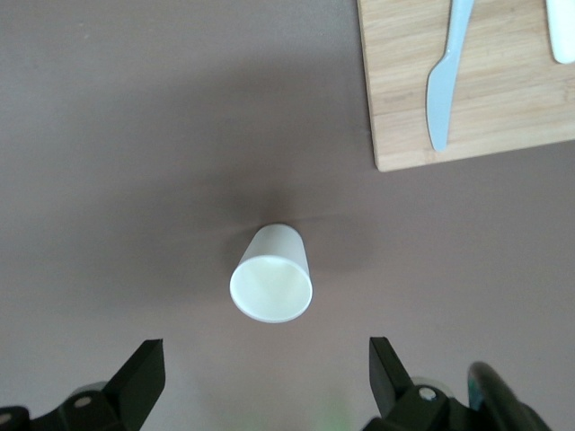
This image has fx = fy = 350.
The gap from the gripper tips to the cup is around 7.8 in.
